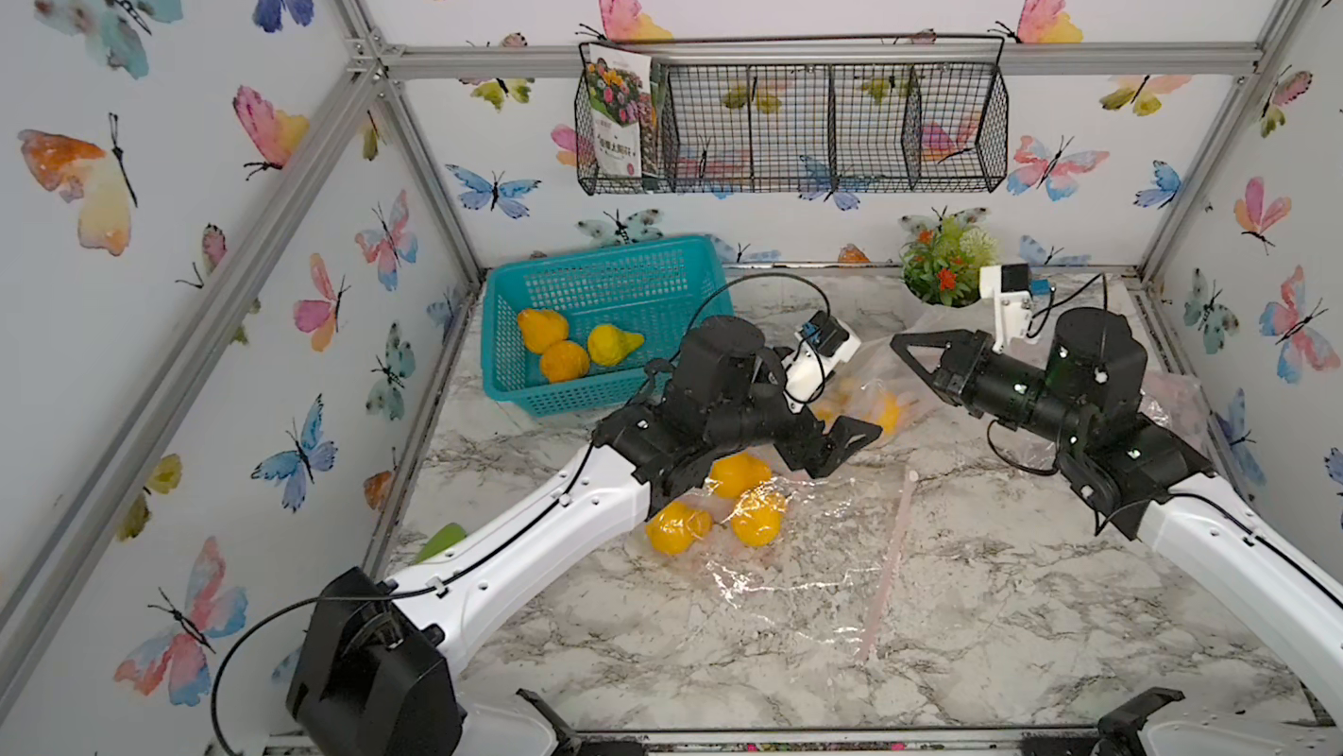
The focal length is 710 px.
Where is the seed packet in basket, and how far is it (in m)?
(618, 98), 0.907 m
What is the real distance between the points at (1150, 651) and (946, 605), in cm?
23.9
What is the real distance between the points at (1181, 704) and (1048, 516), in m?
0.312
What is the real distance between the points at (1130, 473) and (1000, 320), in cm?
18.0
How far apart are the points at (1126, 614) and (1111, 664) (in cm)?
6.6
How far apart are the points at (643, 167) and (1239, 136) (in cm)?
84.5
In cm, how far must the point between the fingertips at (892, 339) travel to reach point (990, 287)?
10.8
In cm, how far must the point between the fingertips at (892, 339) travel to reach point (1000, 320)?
10.9
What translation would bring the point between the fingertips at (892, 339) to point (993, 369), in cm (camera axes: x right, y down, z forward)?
7.8, 2.6, -7.7
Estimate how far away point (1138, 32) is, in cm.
94.8
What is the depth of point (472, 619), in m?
0.436
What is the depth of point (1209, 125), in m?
1.043
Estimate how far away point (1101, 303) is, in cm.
118.9
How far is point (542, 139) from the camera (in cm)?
107.2
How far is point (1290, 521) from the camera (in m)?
0.930
